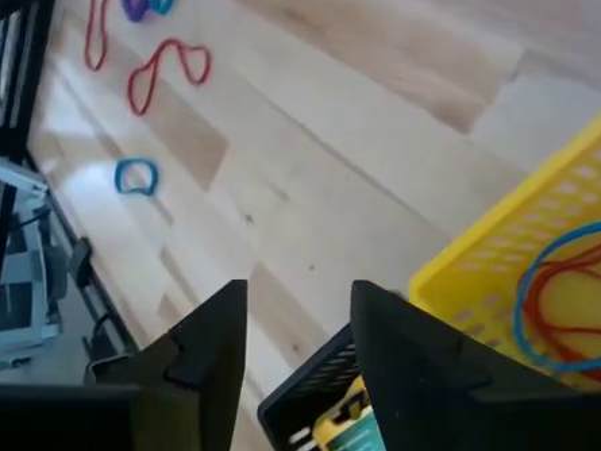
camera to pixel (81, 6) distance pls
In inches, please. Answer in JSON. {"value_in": 18.6}
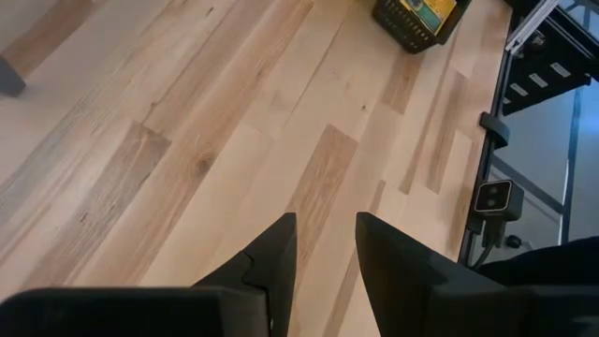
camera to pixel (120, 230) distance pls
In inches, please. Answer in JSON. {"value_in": 10.3}
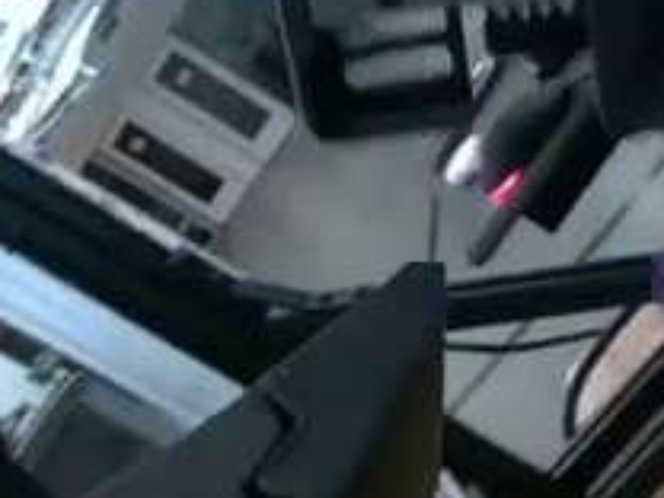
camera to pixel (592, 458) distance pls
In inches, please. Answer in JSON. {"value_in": 24.7}
